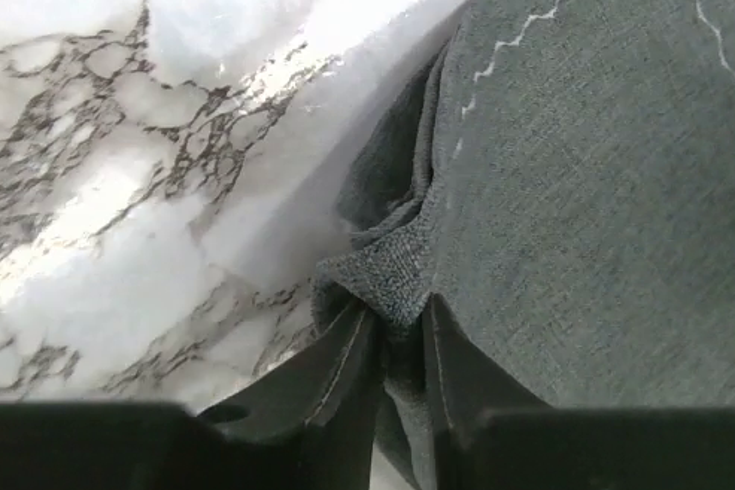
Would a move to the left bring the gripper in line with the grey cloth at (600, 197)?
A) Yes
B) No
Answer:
B)
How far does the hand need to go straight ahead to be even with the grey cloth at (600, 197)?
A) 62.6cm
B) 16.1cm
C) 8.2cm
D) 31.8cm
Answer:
C)
